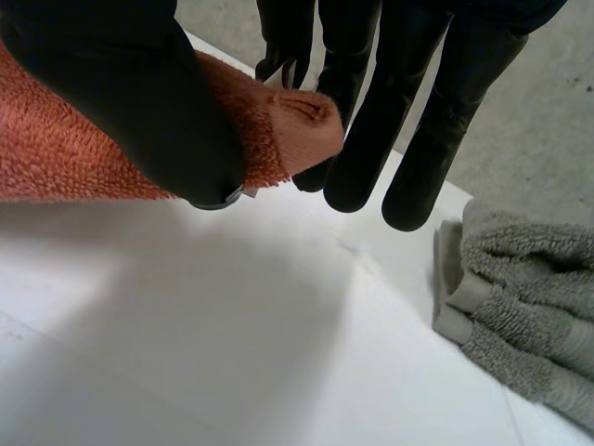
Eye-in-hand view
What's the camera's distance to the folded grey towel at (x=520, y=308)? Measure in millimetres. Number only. 209
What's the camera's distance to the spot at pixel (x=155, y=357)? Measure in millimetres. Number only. 132
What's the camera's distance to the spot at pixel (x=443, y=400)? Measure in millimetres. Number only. 181
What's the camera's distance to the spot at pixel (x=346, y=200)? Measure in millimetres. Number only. 124
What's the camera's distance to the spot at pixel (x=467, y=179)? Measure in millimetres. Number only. 602
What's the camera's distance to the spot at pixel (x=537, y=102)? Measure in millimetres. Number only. 533
